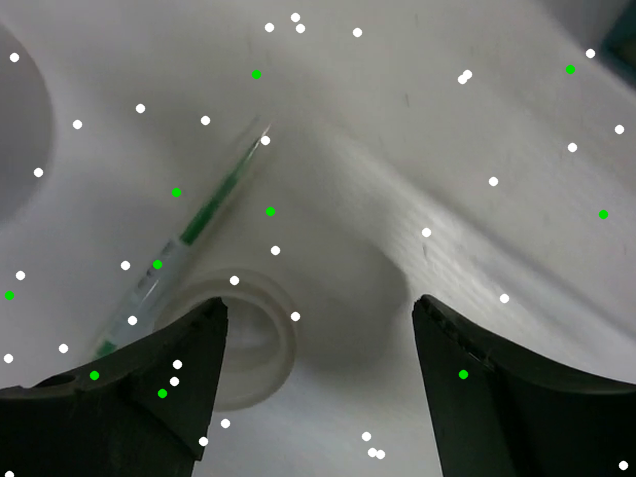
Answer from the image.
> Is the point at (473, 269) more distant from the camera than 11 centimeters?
yes
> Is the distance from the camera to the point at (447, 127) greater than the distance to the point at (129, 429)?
yes
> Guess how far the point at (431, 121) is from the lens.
15.1 centimeters
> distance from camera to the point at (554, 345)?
16.5 centimeters
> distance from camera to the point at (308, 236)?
15.6 centimeters
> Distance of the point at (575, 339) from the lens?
16.5 centimeters
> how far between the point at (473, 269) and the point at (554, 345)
4.9 centimeters
